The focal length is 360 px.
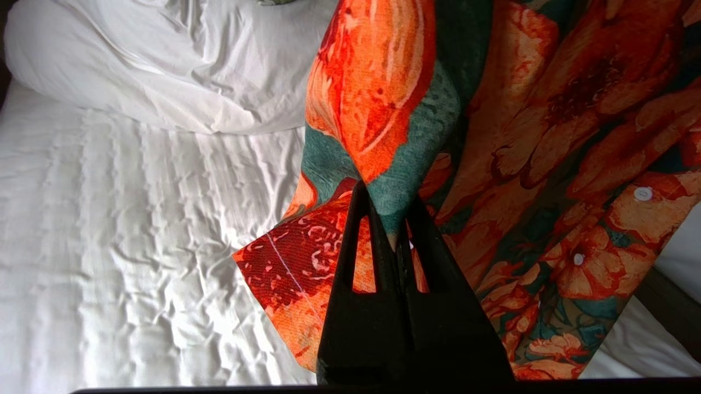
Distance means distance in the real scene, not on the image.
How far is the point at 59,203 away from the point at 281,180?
0.458 m

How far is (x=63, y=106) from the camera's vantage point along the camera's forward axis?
0.918m

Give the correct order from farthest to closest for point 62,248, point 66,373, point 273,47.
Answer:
point 273,47
point 62,248
point 66,373

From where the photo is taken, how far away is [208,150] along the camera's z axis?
0.869m

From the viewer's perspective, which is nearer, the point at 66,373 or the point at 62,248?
the point at 66,373

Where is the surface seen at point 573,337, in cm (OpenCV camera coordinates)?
(22.9, 13.9, 36.0)

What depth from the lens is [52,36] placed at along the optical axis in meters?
0.849

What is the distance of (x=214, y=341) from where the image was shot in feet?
1.878

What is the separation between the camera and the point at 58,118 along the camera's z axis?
89.2cm

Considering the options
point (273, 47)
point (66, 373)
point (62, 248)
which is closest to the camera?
point (66, 373)

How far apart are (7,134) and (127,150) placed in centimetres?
29.4

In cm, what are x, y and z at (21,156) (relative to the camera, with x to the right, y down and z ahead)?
(-75.2, -10.5, 80.3)

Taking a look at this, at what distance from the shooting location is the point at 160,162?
0.830 meters

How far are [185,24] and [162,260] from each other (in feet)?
1.711

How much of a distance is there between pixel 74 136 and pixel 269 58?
517mm

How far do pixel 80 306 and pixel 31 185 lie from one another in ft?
1.146

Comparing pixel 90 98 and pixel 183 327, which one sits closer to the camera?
pixel 183 327

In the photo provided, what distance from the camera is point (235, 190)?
789mm

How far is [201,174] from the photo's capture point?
2.677 ft

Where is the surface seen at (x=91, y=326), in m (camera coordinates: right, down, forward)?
(-0.423, 0.202, 0.574)

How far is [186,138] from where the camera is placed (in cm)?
89.0

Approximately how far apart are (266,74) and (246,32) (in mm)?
100

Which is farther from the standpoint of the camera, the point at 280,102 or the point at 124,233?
the point at 280,102
